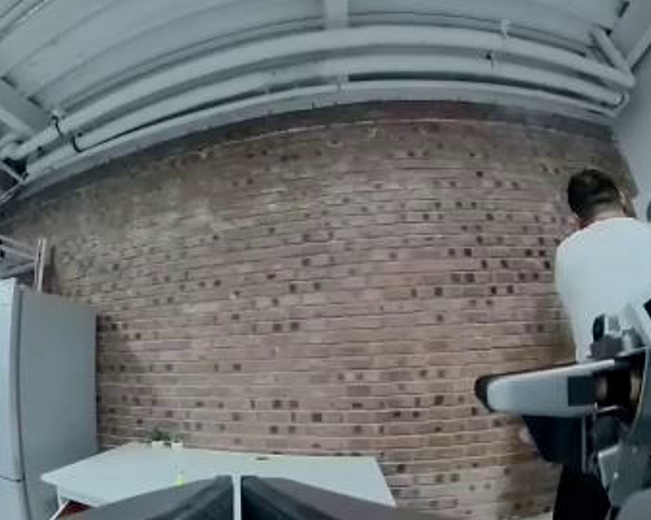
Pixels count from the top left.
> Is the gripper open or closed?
Closed, or very nearly so.
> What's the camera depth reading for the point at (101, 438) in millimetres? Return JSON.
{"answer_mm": 1026}
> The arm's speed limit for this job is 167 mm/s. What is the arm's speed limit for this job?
The speed limit is 167 mm/s.
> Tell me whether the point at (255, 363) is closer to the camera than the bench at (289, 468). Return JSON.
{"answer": false}
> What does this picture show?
It shows a room with a brick wall, a white table, a tall white fridge-like unit, a person in a white top and part of a robot arm.
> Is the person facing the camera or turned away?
The person is turned away from the camera.
